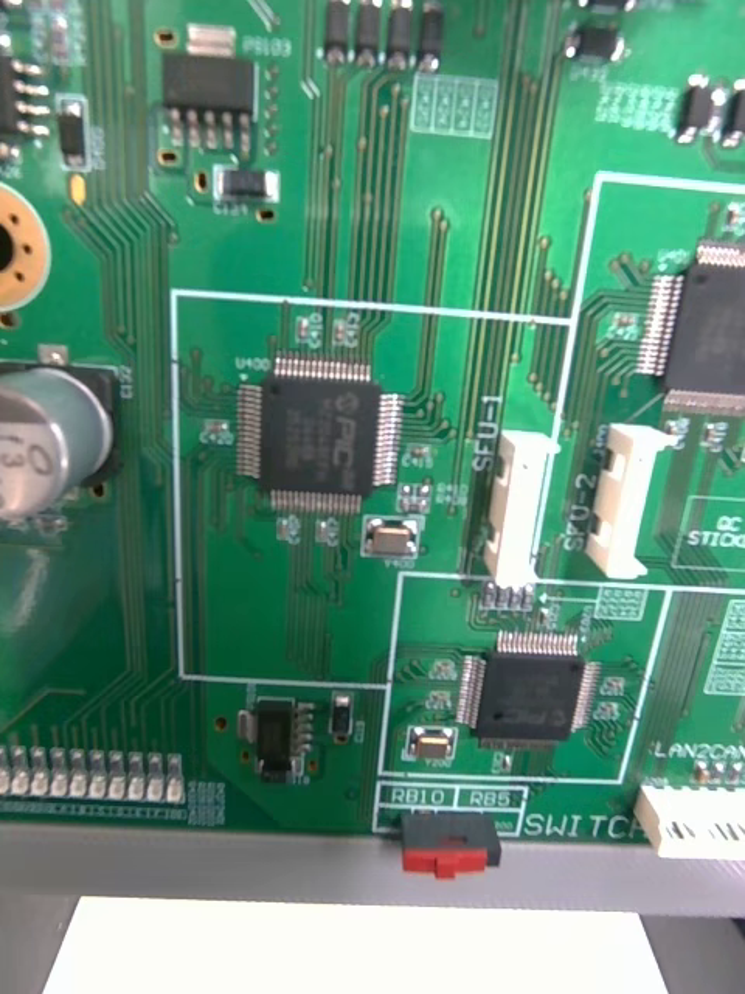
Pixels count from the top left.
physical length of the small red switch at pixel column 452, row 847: 10mm
